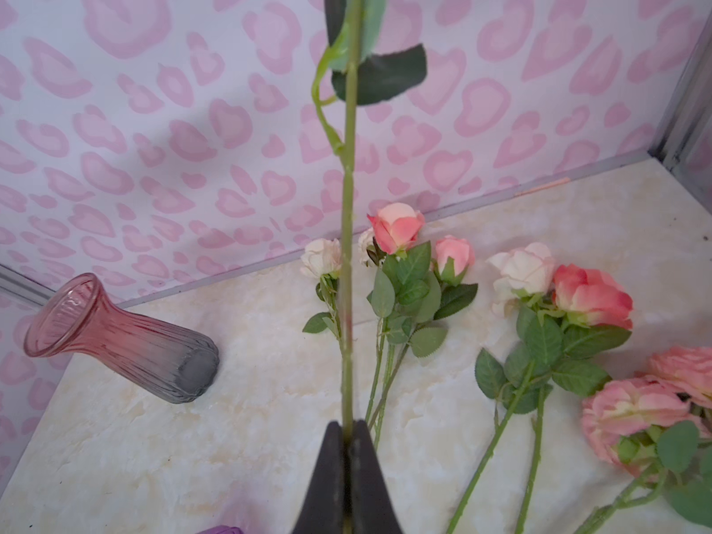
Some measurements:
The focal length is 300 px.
What's the depth to the spot at x=503, y=431? Answer in m. Just the number. 0.319
What's the depth to the spot at x=496, y=188? Answer in m. Just the number. 0.501
What's the depth to the spot at x=193, y=231? Answer in m. Just the number. 0.544
What's the depth to the spot at x=502, y=305? Answer in m. Just the number. 0.383
What's the depth to the spot at x=551, y=480? Answer in m. Just the number. 0.287
